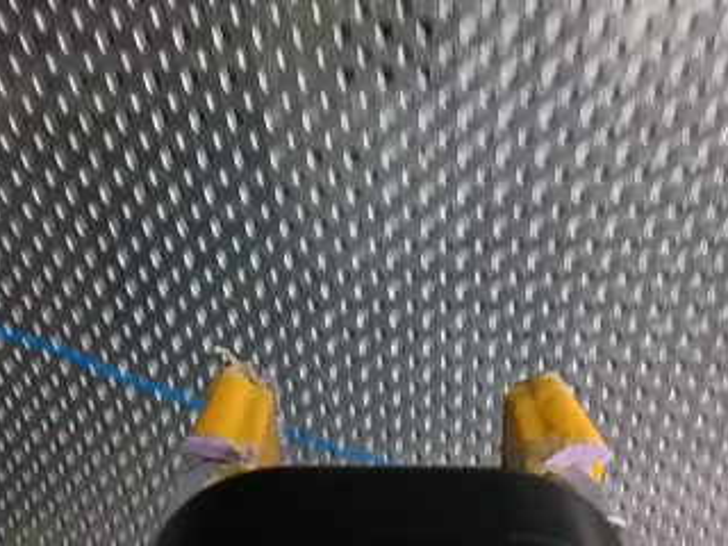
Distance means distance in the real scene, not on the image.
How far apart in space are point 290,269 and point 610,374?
20.5cm

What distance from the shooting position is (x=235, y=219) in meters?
0.393

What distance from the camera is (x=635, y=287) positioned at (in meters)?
0.384

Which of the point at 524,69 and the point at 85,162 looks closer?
the point at 524,69

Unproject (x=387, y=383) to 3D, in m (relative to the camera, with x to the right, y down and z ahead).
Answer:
(0.015, 0.071, 0.438)

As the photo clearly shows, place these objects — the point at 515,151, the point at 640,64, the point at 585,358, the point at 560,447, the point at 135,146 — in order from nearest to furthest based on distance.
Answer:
1. the point at 560,447
2. the point at 640,64
3. the point at 515,151
4. the point at 135,146
5. the point at 585,358

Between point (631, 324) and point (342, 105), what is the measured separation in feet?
0.681

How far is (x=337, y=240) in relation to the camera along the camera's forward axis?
1.289 feet

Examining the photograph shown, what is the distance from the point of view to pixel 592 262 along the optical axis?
0.380 m

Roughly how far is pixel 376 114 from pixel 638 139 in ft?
0.435

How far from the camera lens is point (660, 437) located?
17.09 inches

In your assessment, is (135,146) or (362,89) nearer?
(362,89)

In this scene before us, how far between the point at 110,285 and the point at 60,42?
0.142m

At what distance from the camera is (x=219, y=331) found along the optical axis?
1.419 ft

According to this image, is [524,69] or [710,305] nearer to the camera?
[524,69]

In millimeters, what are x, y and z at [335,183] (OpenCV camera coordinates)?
(-15, -49, 376)

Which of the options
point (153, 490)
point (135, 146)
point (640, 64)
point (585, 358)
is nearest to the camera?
point (640, 64)

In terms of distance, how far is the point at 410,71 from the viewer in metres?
0.341

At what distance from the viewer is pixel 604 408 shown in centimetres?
42.8

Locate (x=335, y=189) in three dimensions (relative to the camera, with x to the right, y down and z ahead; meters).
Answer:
(-0.016, -0.045, 0.376)

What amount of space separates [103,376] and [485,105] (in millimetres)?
303

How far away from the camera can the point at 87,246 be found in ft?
1.352
